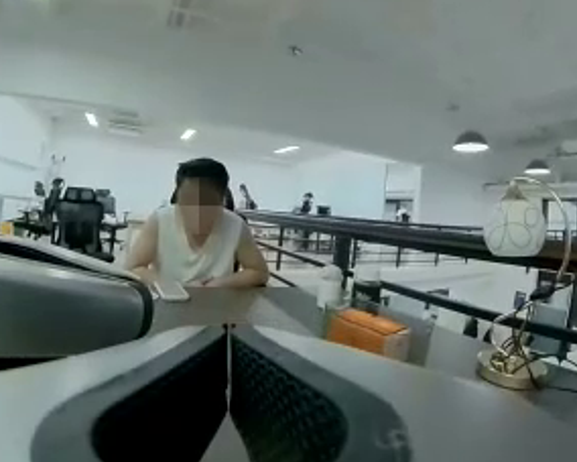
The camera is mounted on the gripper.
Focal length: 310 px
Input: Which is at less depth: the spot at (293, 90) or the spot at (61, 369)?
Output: spot at (61, 369)
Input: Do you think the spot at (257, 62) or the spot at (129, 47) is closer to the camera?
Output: spot at (129, 47)
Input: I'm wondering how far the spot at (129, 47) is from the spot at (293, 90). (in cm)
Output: 230
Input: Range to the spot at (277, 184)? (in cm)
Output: 524
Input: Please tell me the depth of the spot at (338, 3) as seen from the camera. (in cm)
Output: 291
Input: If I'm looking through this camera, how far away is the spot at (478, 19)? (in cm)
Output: 290
